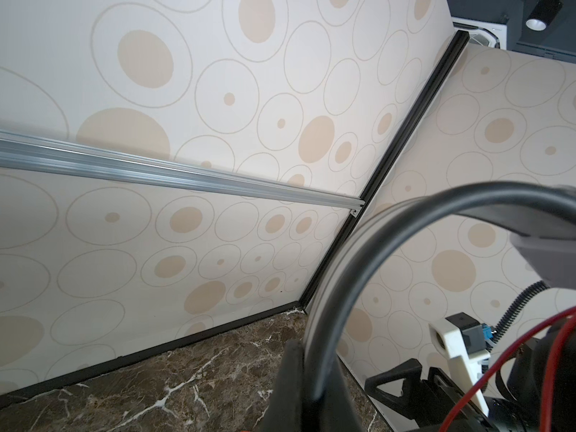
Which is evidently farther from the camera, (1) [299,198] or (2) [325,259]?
(2) [325,259]

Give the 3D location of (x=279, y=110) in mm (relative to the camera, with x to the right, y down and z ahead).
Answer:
(-13, -184, 453)

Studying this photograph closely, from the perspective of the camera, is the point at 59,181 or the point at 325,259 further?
the point at 325,259

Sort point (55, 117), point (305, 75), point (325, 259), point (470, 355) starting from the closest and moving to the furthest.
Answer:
1. point (470, 355)
2. point (55, 117)
3. point (305, 75)
4. point (325, 259)

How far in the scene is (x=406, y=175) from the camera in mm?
722

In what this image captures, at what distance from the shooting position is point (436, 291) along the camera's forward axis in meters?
0.648

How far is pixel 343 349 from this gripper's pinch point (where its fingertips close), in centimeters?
87.5

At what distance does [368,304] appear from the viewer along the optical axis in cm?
79.3

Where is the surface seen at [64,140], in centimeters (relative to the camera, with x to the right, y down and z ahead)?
(-26.7, -8.5, 31.5)

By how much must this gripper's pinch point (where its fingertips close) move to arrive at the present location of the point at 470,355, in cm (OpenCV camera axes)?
(19.0, 9.0, 15.0)

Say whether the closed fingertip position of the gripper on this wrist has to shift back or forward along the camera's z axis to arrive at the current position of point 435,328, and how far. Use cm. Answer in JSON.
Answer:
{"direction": "forward", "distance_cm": 17.3}

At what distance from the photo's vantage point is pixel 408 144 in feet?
2.376

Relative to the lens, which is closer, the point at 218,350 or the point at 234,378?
the point at 234,378

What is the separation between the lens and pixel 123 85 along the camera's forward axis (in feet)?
1.030

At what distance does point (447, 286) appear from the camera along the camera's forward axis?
62.8 centimetres

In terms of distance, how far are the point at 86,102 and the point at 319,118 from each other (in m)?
0.377

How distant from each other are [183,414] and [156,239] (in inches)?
13.25

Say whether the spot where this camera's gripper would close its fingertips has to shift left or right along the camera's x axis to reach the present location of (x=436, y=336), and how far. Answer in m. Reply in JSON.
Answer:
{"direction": "right", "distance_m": 0.168}

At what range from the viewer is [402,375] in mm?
301

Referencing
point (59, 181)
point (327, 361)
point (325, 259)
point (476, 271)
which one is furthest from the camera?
point (325, 259)

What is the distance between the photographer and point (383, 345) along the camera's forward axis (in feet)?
2.455

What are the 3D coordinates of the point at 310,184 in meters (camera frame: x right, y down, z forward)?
(0.061, -0.077, 0.620)

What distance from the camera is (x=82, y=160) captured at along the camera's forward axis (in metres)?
0.308

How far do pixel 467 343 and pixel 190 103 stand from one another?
452 millimetres

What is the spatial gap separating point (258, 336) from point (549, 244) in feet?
2.420

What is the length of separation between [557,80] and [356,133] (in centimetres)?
45.1

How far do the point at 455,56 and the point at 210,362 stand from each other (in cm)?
98.6
